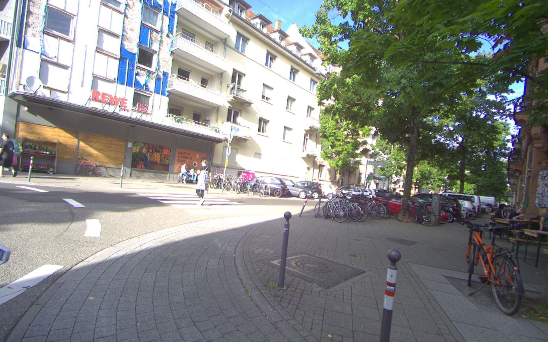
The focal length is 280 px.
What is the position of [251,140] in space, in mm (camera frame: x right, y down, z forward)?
(-2281, -3486, 27024)

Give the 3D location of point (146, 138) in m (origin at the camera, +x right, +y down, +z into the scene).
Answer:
(-8.79, -2.64, 19.24)

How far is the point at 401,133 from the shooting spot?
54.5 feet

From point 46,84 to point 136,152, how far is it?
574cm

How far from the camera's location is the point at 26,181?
1138 cm

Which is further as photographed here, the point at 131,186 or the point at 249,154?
the point at 249,154

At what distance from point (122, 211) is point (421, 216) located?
12030mm

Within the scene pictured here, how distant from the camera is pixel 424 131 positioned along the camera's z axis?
15292 mm

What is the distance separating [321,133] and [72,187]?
24089 millimetres

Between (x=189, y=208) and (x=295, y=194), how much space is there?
14260 mm

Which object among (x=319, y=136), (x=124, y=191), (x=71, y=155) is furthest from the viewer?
(x=319, y=136)

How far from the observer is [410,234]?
942cm

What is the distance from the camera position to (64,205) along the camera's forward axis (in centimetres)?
754

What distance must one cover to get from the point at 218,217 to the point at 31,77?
13.4 metres

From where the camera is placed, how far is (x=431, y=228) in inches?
468

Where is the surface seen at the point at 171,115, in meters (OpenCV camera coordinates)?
(-7.21, -4.24, 19.66)

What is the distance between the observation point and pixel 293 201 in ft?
62.1

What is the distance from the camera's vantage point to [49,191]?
955 centimetres

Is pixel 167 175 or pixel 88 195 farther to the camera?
pixel 167 175

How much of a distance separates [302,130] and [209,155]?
44.6ft

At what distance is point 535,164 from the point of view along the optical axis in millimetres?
11222

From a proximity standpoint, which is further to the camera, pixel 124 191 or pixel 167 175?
pixel 167 175

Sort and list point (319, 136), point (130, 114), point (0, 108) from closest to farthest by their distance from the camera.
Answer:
point (0, 108)
point (130, 114)
point (319, 136)
